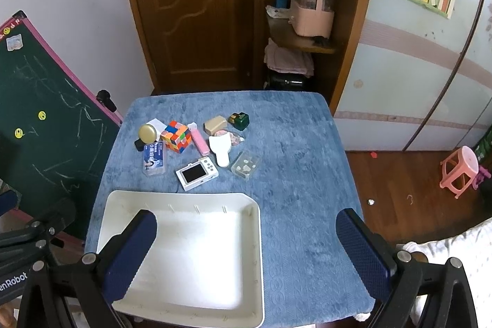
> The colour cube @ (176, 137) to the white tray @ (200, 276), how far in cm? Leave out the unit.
32.0
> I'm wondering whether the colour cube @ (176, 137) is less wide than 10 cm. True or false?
True
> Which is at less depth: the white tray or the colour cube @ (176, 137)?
white tray
